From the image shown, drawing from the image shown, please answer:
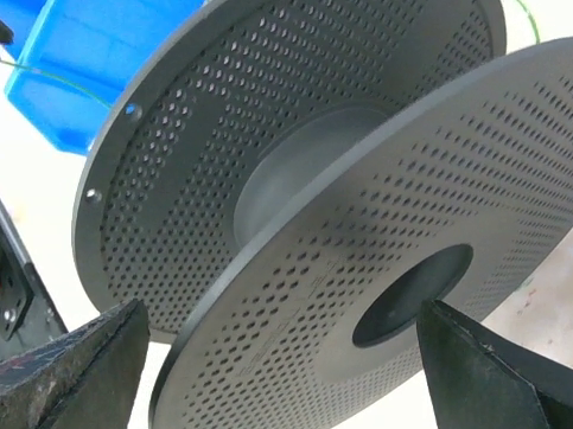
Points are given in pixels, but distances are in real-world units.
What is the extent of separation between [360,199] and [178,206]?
0.273ft

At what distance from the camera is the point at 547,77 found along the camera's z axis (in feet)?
0.378

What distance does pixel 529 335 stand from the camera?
0.812 feet

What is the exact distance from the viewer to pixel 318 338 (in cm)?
14.1

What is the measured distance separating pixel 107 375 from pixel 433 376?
0.269 feet

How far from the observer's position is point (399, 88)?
0.184m

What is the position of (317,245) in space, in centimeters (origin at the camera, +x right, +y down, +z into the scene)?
(0.7, 0.7, 11.2)

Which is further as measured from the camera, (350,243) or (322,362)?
(322,362)

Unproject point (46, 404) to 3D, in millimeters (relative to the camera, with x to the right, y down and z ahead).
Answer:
(-41, 33, 87)

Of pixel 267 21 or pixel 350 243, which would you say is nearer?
pixel 350 243

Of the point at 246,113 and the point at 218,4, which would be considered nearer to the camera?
the point at 218,4

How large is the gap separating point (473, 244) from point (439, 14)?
7.8cm

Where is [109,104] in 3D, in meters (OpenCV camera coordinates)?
(-0.156, -0.097, 0.462)

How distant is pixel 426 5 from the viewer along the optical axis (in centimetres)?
16.8

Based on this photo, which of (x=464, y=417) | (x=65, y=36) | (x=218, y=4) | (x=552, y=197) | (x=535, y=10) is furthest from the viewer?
(x=65, y=36)

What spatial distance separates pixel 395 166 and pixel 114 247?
105 millimetres

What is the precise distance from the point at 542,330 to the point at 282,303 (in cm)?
18.1

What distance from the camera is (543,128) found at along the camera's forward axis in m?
0.129

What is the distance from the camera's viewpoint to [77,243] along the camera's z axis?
0.165m

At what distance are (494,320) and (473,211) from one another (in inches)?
5.63

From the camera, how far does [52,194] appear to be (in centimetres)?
57.4

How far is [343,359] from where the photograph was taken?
0.530 ft

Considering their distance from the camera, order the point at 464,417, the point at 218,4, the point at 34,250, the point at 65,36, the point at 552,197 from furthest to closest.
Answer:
1. the point at 34,250
2. the point at 65,36
3. the point at 552,197
4. the point at 218,4
5. the point at 464,417
